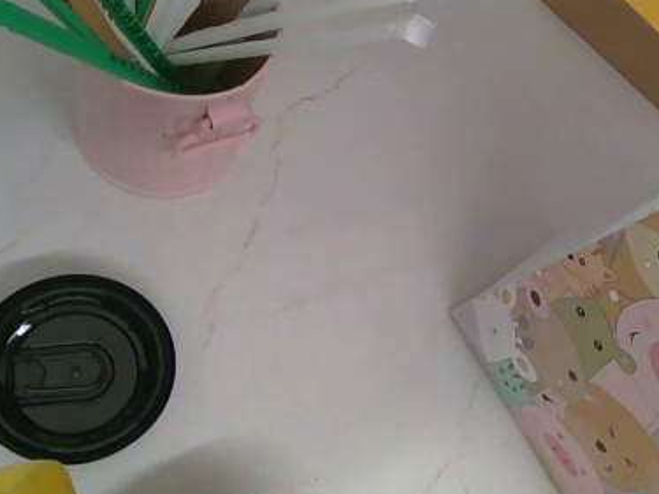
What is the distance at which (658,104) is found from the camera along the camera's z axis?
541mm

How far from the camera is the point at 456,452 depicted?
40.6 cm

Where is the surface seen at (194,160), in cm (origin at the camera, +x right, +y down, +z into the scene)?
(-6.8, -4.4, 36.2)

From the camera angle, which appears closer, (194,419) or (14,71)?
(194,419)

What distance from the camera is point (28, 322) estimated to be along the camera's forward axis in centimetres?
34.6

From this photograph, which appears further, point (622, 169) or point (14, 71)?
point (622, 169)

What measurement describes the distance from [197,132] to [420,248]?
0.572 ft

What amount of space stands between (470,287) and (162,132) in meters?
0.217

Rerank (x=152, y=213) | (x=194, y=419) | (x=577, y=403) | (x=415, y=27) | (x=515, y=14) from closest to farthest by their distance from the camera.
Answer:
(x=415, y=27) → (x=577, y=403) → (x=194, y=419) → (x=152, y=213) → (x=515, y=14)

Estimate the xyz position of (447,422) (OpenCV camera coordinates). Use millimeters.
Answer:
(71, 105, 411)

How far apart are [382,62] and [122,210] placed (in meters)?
0.202

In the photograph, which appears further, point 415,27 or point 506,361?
point 506,361

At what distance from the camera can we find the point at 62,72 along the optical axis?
0.408m

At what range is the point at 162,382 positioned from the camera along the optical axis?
353mm

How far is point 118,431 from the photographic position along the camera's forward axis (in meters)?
0.341

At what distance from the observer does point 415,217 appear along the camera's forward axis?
0.447 m

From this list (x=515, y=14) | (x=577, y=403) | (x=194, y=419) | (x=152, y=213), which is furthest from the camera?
(x=515, y=14)

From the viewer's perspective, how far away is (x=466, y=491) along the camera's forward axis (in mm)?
401

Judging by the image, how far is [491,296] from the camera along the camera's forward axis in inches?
15.15

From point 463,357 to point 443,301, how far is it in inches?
1.46

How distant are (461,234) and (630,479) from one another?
18.4cm

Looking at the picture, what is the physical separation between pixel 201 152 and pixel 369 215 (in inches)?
5.15

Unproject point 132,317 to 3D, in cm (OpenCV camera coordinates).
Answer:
(-9.8, 3.5, 36.2)
